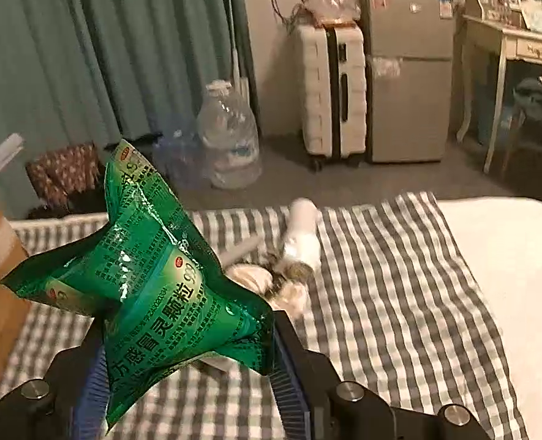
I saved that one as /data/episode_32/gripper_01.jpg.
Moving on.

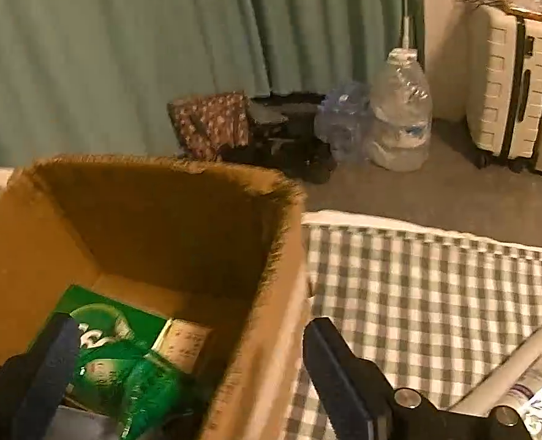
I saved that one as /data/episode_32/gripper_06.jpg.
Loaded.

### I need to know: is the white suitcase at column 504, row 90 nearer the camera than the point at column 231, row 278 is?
No.

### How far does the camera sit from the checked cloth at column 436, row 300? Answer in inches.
11.4

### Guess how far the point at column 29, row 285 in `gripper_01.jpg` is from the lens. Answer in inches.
3.8

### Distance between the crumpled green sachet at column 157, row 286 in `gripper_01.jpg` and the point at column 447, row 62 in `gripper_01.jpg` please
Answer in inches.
64.9

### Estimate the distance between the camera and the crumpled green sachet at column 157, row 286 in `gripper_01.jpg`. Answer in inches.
4.1

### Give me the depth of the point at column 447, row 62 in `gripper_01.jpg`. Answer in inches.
54.1

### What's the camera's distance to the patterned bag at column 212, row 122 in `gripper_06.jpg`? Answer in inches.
58.8

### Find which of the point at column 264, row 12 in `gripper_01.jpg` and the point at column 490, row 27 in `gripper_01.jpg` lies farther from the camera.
point at column 264, row 12 in `gripper_01.jpg`

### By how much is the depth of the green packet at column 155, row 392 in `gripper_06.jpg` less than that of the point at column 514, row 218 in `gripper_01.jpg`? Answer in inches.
10.6

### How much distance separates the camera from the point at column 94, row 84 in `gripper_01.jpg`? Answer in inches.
69.8

